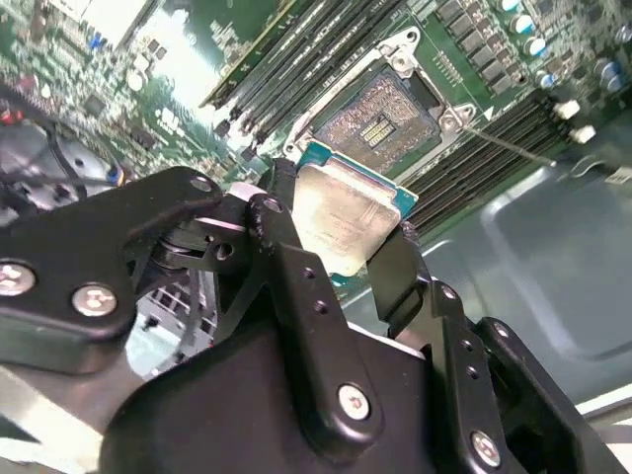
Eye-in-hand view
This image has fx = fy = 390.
What's the camera's distance to the surface at 590,380?
Options: 15.5 cm | 28.5 cm
Answer: 15.5 cm
What's the camera's distance to the surface at 470,212?
Options: 27.0 cm | 48.1 cm
Answer: 27.0 cm
What's the camera's distance to the cpu at pixel 348,209?
Options: 22.7 cm | 35.9 cm | 14.3 cm
Answer: 14.3 cm
What's the camera's distance to the surface at 153,26?
Options: 41.5 cm | 21.1 cm
Answer: 21.1 cm
What's the camera's distance to the surface at 338,18?
Options: 20.5 cm | 11.8 cm | 35.8 cm
Answer: 20.5 cm
What's the camera's distance to the surface at 504,304?
Options: 21.0 cm | 5.1 cm | 42.5 cm | 10.3 cm
Answer: 21.0 cm
What distance is the surface at 99,53 from the camera at?
Options: 22.0 cm | 5.5 cm | 11.0 cm
Answer: 22.0 cm
